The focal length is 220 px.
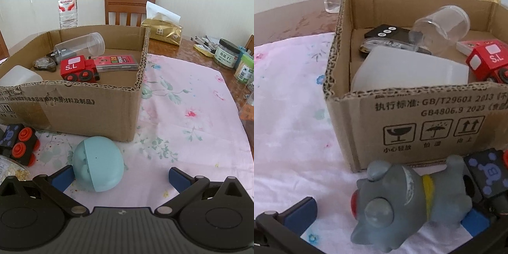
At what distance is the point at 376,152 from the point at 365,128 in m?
0.026

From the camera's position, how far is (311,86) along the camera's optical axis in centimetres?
23.3

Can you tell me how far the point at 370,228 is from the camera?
11.1 cm

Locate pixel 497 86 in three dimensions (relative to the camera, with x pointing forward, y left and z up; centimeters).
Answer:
(11.1, -6.7, 2.5)

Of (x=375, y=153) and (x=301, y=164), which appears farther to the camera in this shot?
(x=301, y=164)

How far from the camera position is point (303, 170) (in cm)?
16.3

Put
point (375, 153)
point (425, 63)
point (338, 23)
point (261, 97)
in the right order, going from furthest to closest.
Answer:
point (261, 97), point (338, 23), point (425, 63), point (375, 153)

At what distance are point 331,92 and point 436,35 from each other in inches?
6.49

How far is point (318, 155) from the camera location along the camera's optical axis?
0.173 meters

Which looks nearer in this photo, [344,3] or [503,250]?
[503,250]

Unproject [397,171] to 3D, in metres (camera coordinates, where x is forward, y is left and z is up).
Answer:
(0.121, -0.009, -0.025)

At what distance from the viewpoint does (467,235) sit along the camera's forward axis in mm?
128

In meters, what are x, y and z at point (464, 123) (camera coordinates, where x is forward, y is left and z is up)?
(0.132, -0.053, 0.003)

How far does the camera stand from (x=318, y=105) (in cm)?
21.2

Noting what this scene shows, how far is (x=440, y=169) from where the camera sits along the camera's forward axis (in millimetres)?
162

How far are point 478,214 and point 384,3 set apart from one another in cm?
30.0

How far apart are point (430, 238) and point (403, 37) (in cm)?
23.8

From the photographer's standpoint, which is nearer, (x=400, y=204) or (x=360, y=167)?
(x=400, y=204)

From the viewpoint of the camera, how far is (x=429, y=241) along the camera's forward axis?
127 mm

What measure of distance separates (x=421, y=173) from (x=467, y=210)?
2.18 inches

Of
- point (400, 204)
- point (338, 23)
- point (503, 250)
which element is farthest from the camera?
point (338, 23)

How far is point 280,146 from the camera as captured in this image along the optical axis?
17.8cm

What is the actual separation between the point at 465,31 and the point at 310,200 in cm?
27.2
